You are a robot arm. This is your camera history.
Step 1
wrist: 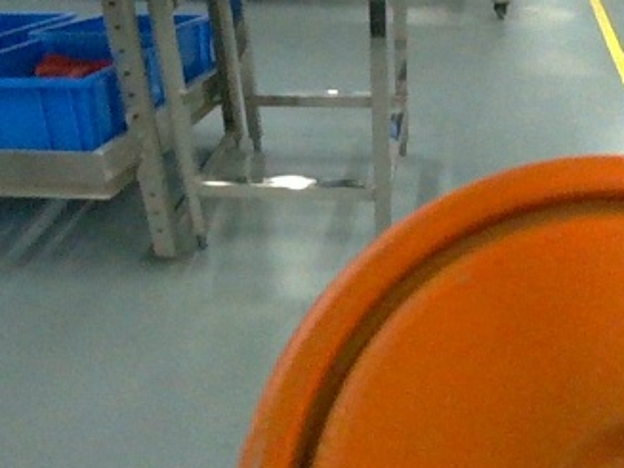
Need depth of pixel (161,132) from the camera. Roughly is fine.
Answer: 2.0 m
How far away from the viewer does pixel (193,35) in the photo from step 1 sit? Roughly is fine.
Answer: 2.4 m
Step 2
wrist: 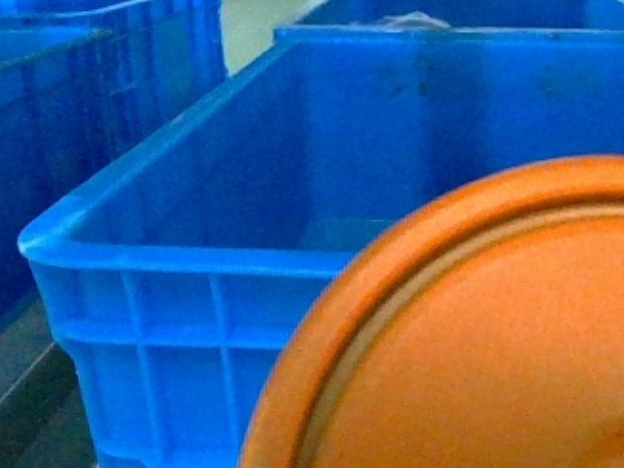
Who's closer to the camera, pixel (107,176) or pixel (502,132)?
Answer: pixel (107,176)
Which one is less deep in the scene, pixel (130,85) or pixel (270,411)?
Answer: pixel (270,411)
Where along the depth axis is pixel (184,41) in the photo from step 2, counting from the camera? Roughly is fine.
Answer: 0.9 m
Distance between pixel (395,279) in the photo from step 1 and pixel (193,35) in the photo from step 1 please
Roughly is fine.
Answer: 2.4 m
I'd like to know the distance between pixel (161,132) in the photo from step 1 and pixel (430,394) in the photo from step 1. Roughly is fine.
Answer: 2.0 m
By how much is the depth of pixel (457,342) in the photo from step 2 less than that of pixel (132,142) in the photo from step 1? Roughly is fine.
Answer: 1.7 m
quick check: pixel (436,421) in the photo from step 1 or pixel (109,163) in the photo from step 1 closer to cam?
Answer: pixel (436,421) in the photo from step 1
